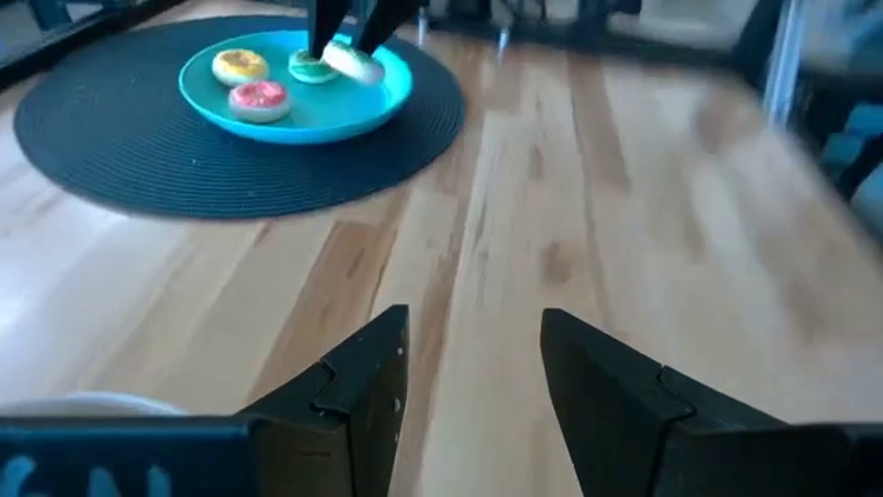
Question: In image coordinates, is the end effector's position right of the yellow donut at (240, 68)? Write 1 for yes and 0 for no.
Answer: 1

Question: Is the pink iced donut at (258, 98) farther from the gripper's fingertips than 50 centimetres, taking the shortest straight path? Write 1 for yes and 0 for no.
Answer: 0

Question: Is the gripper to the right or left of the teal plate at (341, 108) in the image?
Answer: right

